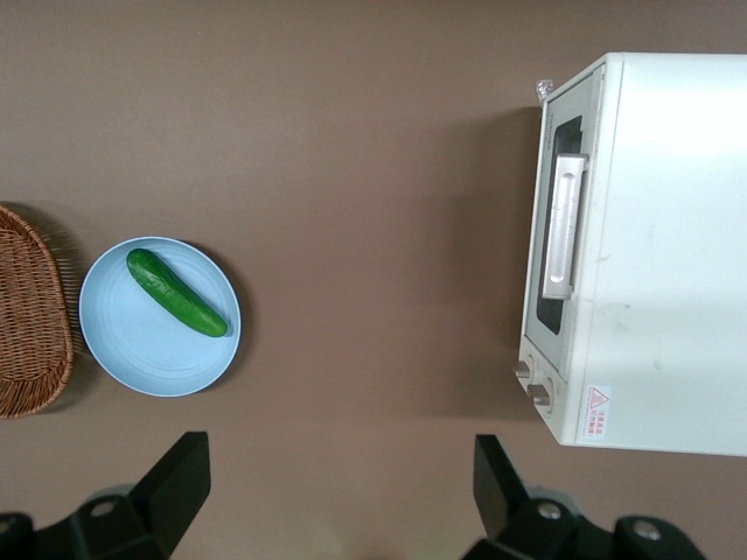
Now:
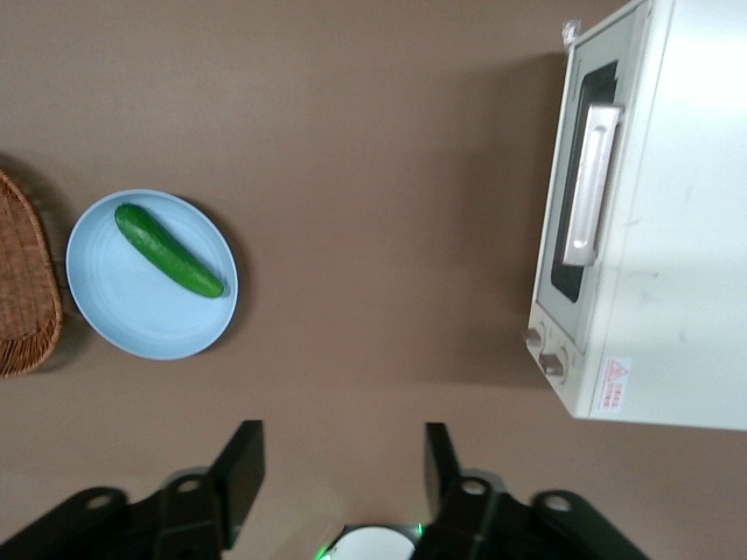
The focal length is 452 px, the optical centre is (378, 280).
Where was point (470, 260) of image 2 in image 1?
[461, 297]
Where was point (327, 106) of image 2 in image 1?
[324, 158]
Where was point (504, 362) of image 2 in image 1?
[498, 395]
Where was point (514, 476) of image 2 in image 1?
hidden
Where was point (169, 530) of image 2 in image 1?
on the gripper
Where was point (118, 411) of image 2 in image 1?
[122, 449]
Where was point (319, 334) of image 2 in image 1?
[318, 370]
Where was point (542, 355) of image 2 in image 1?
[530, 385]
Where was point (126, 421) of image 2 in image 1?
[130, 460]
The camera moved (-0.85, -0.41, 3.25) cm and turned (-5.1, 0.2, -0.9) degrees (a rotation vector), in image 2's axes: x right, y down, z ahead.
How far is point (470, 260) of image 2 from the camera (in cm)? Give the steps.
In image 1: (461, 297)
Lens distortion: small
Corrected for the turn = (461, 297) rotated by (5.1, -0.2, 0.9) degrees = (459, 258)
Shift in x = 459 − 470 = -11 px
Pixels from centre = 459 − 378 = 81 px
Depth = (focal length × move right − pixels from centre × move ahead) ÷ shift = (452 × (-0.85) − 81 × 3.25) ÷ (-11) = (-384.2 − 263.25) ÷ (-11) = -647.45 ÷ (-11) = 58.9 cm
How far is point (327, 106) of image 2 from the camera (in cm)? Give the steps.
In image 1: (324, 158)
Lens distortion: small
Corrected for the turn = (324, 158) rotated by (5.1, -0.2, 0.9) degrees = (323, 113)
Shift in y = 113 − 106 = 7 px, too small to triangulate
Depth by eye ≈ 54.2 cm
